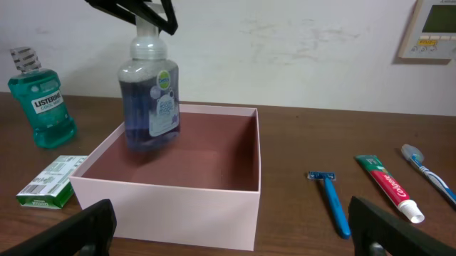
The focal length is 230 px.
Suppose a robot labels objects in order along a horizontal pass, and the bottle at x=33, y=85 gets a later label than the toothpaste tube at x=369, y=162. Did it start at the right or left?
Right
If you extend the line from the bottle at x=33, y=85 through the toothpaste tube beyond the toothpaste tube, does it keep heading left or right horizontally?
Right
